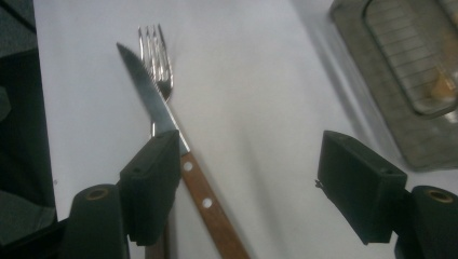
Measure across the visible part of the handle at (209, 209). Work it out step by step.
Actual span: about 1.3 cm
Opposite edges: (201, 214), (219, 204)
Apparent span = sqrt((219 - 201)^2 + (214 - 204)^2) = 21 px
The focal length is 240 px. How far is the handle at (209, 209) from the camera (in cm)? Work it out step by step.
Distance from the camera = focal length * actual span / apparent span = 240 * 1.3 / 21 = 14.9 cm
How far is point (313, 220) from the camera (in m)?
0.16
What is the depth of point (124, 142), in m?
0.18
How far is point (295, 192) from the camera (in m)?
0.17
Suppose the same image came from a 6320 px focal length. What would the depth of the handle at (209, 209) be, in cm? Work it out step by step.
Distance from the camera = focal length * actual span / apparent span = 6320 * 1.3 / 21 = 391.2 cm
